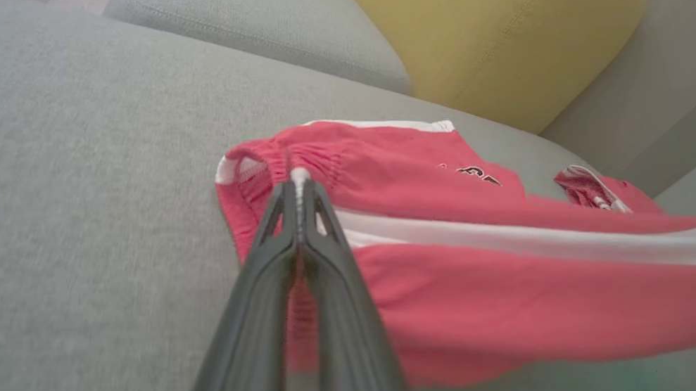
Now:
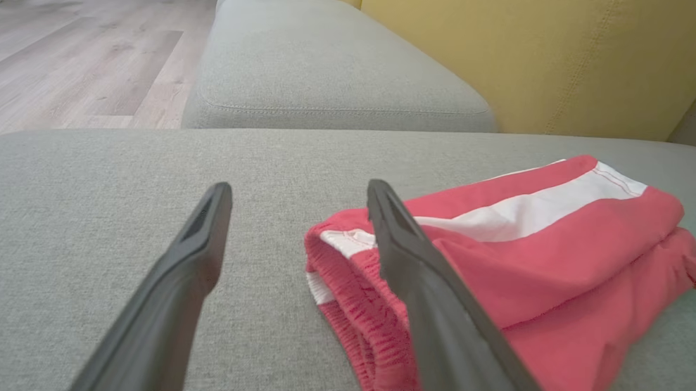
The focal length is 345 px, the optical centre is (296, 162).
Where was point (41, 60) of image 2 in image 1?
out of view
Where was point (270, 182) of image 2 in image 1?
[187, 82]
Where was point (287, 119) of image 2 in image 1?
[218, 38]
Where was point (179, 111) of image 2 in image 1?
[101, 12]
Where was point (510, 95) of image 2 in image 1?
[426, 68]
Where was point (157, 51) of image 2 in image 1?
out of view
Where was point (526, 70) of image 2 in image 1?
[444, 48]
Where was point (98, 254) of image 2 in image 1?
out of view
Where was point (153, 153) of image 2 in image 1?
[65, 29]
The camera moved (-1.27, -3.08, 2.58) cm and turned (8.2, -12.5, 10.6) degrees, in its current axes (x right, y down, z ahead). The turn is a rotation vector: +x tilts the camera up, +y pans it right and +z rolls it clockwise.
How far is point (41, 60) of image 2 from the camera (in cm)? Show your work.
Same point in image 1: out of view, so can't triangulate
Depth ≈ 158.4 cm
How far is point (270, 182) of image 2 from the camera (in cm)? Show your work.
Same point in image 1: (187, 82)
Lens distortion: small
Corrected for the turn = (187, 82) rotated by (-8.2, 12.5, -10.6) degrees = (259, 148)
Shift in y = 148 − 182 = -34 px
Pixels from centre = 148 − 162 = -14 px
Depth = (focal length × move down − pixels from centre × move ahead) / shift = (345 × (-3.08) − (-14) × 2.58) / (-34) = (-1062.6 − (-36.12)) / (-34) = -1026.48 / (-34) = 30.2 cm
